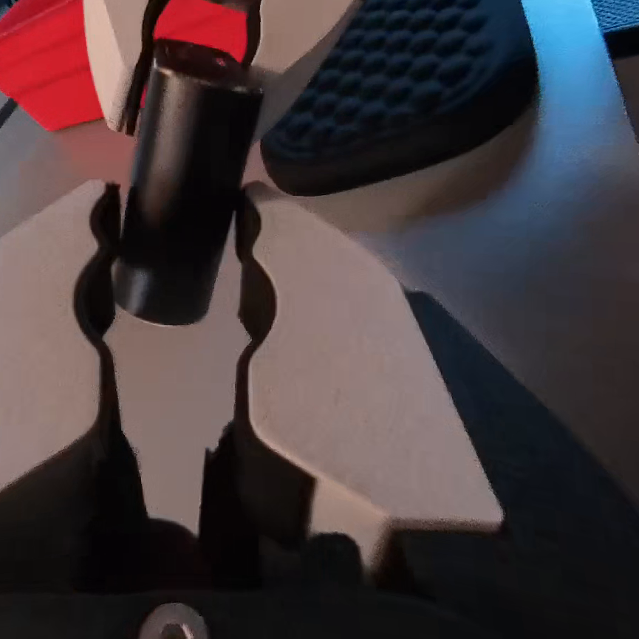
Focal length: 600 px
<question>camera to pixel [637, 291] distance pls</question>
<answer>19.0 centimetres</answer>
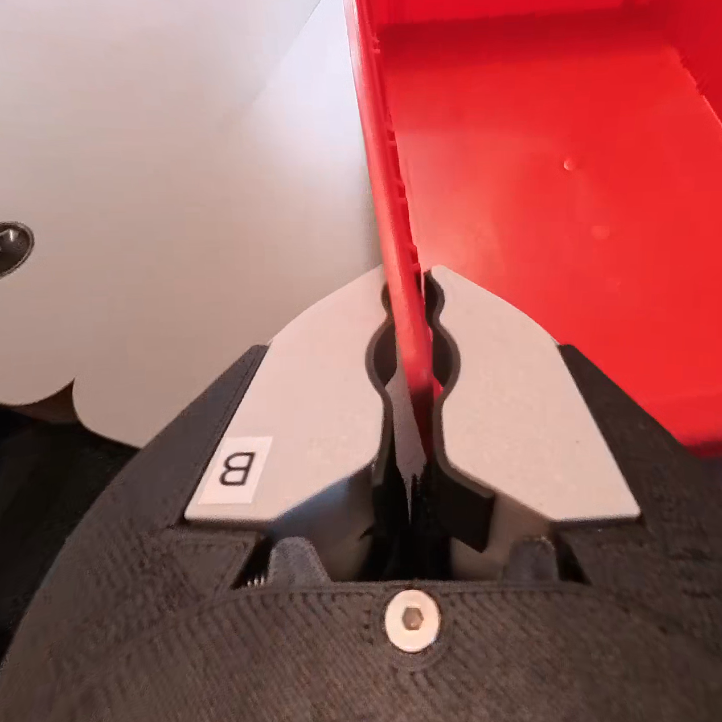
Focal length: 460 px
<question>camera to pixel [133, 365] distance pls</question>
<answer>20.8 centimetres</answer>
